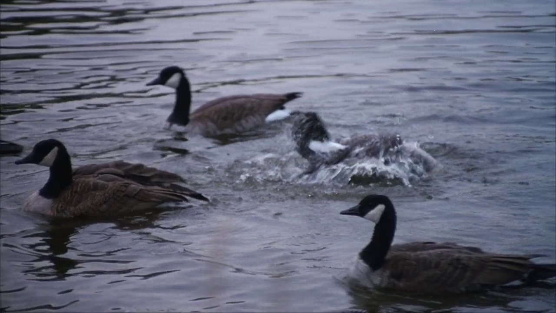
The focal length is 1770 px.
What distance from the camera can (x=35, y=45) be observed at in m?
37.9

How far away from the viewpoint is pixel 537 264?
14578 mm

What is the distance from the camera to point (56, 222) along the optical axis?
18797mm

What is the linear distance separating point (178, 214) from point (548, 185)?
4.25m

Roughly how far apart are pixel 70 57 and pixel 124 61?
1.24m

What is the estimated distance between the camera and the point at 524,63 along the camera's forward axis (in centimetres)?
3391

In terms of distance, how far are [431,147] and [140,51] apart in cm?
1502

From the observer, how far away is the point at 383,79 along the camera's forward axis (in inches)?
1265

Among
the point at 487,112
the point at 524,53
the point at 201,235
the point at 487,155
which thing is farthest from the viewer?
the point at 524,53

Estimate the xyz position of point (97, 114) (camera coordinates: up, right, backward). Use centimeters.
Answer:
(66, -280, -2752)

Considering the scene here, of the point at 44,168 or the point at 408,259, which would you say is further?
the point at 44,168

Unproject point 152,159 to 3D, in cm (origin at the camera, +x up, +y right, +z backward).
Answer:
(-4, -168, -2361)

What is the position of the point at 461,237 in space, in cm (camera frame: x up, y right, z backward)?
(-77, 176, -1697)

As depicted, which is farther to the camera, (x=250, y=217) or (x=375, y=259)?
(x=250, y=217)

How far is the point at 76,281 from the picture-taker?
15.2 metres

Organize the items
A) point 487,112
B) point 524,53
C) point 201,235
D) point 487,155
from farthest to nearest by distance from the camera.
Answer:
1. point 524,53
2. point 487,112
3. point 487,155
4. point 201,235

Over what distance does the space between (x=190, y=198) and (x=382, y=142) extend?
10.3ft

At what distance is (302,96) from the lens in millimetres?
30109

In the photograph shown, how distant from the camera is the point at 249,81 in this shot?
32.7m

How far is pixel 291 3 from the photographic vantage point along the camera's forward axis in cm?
4878

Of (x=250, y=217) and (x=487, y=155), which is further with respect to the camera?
(x=487, y=155)

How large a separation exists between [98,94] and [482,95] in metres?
6.46

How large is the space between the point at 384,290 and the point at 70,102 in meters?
14.8
